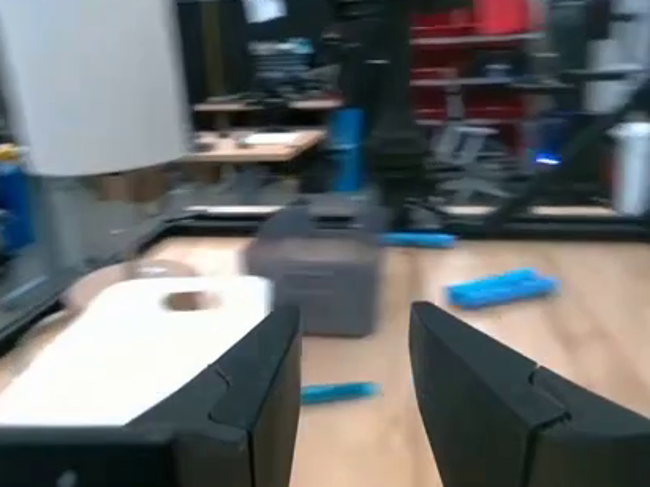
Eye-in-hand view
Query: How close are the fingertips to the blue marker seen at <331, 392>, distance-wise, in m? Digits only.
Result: 0.314
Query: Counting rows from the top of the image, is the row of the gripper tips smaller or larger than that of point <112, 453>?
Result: smaller
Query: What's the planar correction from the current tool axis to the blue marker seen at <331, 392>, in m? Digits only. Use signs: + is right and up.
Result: 0.004, -0.197
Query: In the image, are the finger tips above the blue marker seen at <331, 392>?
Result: yes
